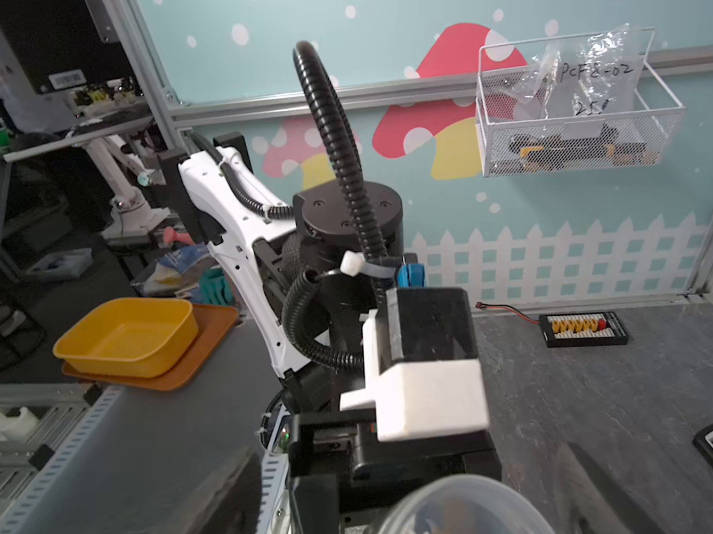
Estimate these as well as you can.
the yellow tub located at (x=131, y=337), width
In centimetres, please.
approx. 25.9 cm
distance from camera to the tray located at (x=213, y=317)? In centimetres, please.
approx. 83.1 cm
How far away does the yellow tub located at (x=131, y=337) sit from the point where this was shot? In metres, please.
approx. 0.794 m
